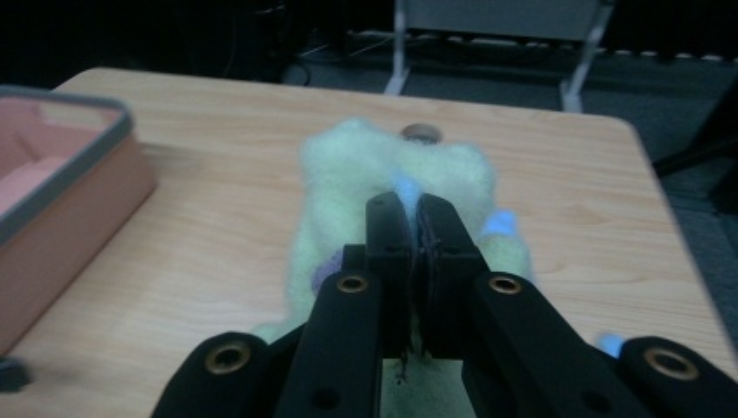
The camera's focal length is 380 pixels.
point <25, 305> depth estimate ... 0.285 m
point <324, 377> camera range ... 0.050 m
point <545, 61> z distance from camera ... 1.840 m
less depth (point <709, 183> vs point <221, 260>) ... point <221, 260>
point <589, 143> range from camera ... 0.438 m
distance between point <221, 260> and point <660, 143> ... 1.615 m
